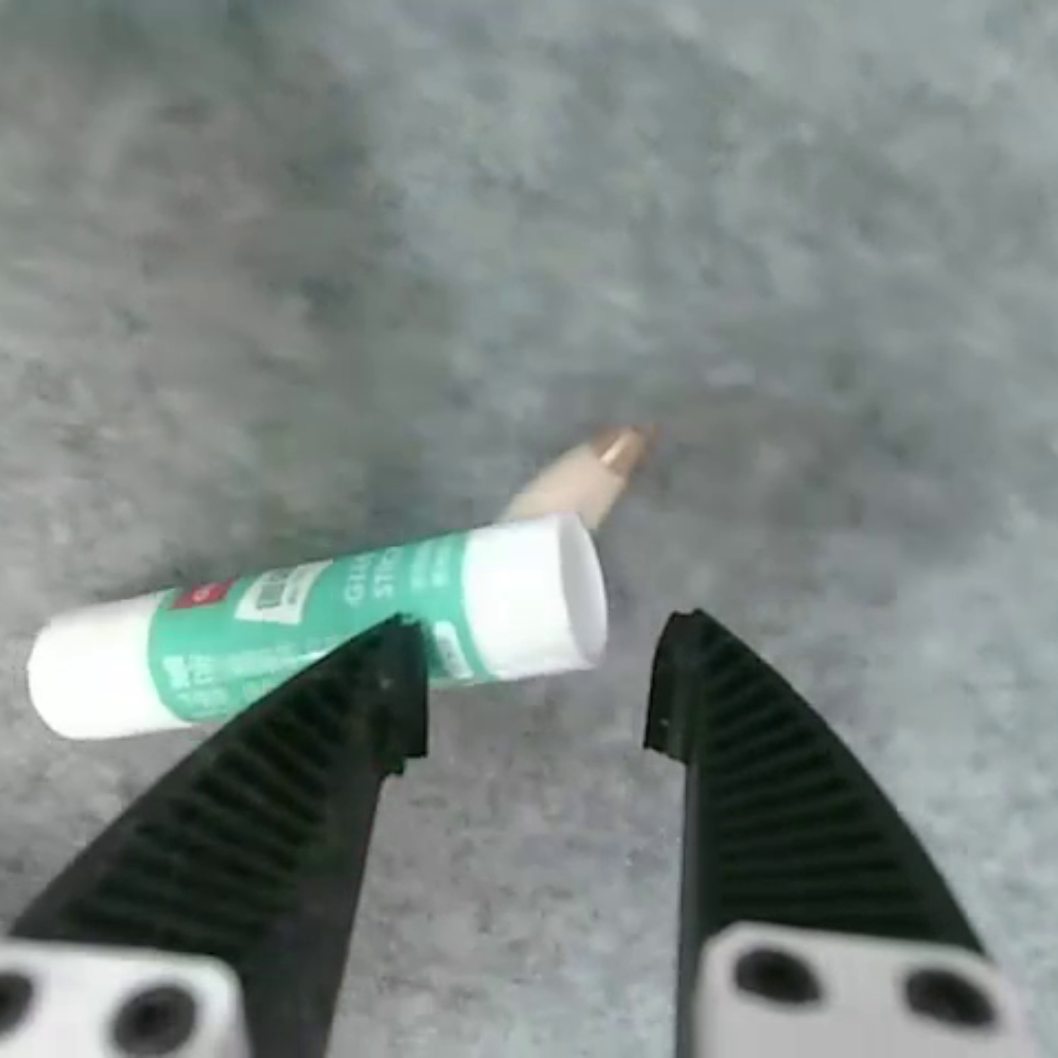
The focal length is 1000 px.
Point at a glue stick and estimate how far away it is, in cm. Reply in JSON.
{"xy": [314, 618], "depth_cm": 13.1}
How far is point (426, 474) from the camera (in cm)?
13.5
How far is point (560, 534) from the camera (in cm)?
12.4
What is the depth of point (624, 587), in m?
0.145
